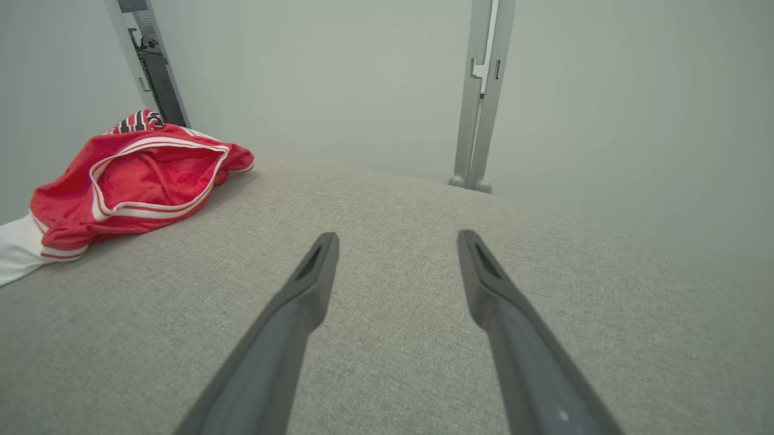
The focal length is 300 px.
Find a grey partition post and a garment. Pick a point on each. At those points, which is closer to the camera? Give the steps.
Grey partition post: pixel (474, 138), depth ≈ 67.8 cm
Garment: pixel (146, 170), depth ≈ 34.4 cm
Depths: 34.4 < 67.8
Closer: garment
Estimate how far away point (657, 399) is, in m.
0.169
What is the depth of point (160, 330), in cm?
22.0
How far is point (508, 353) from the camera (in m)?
0.068
